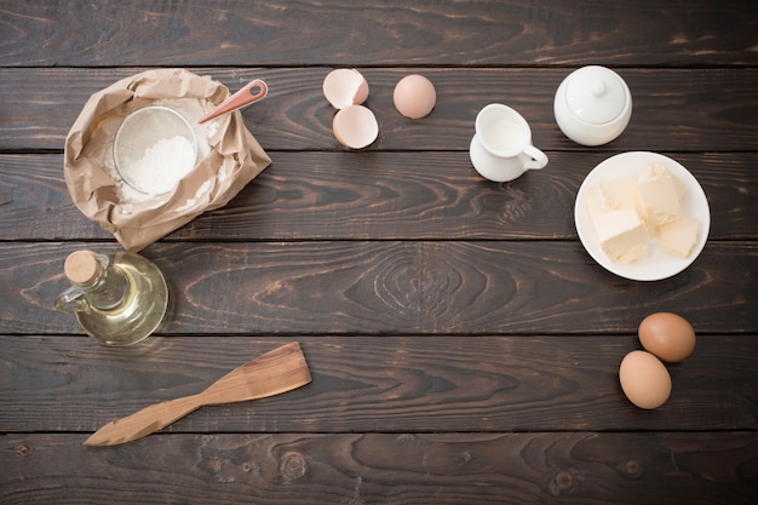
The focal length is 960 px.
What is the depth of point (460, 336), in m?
0.927
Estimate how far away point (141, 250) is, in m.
0.935
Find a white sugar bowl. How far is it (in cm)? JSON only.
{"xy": [592, 105], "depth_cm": 89.8}
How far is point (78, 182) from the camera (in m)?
0.890
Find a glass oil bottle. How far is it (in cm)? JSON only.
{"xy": [114, 296], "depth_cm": 87.8}
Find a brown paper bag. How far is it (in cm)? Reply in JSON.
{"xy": [191, 193], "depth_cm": 90.3}
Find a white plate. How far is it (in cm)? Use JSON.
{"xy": [655, 256], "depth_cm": 90.9}
